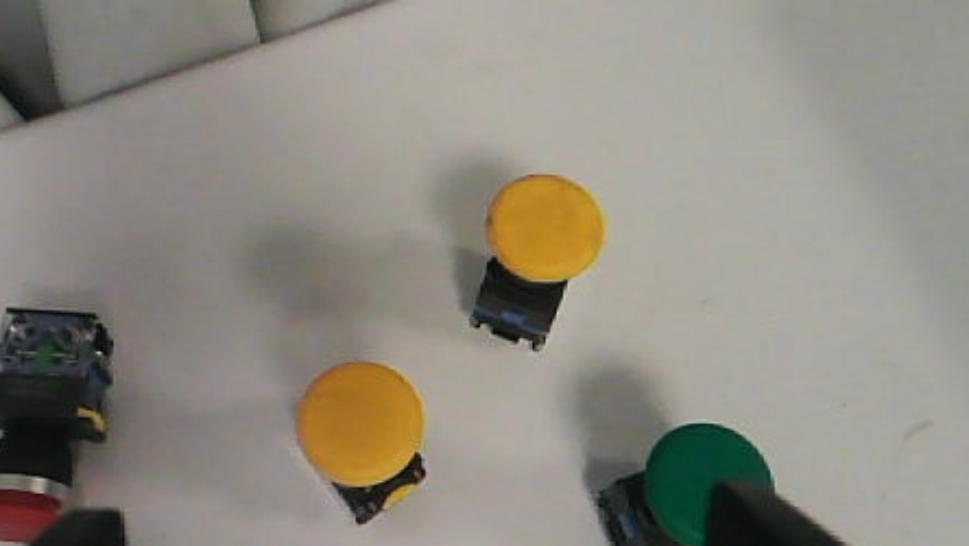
What's the grasp width for the yellow cap at (544, 217)?
=> roughly 3.8 centimetres
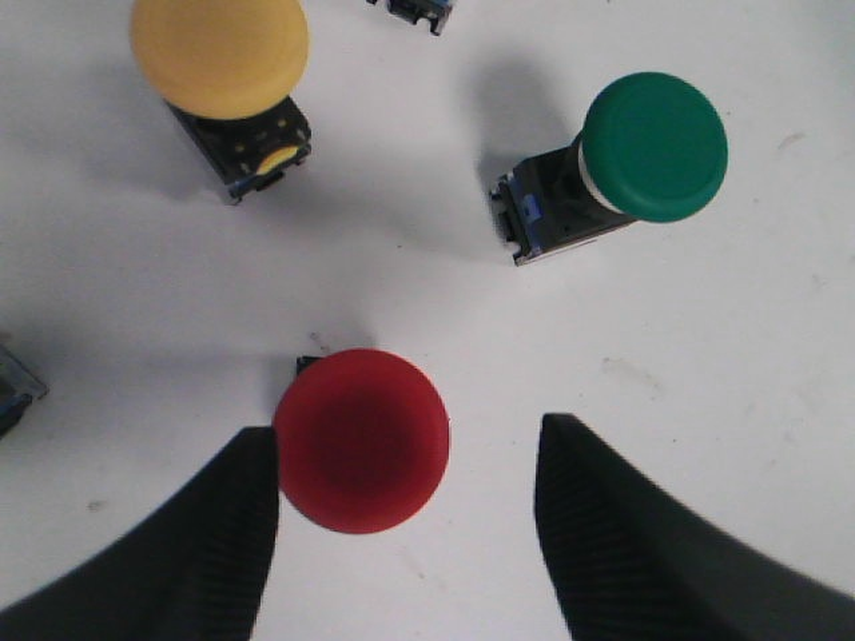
What's the grasp width for the green-capped button?
=> roughly 3.8 centimetres
